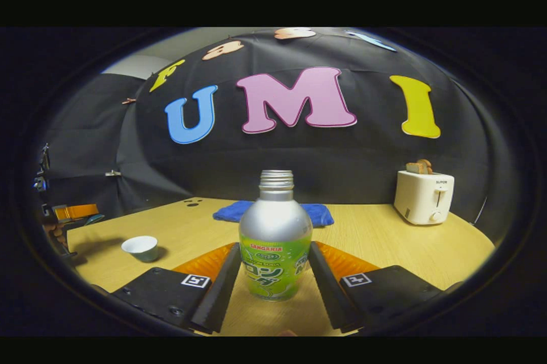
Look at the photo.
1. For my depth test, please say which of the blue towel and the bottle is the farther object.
the blue towel
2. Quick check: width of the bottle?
5.8 centimeters
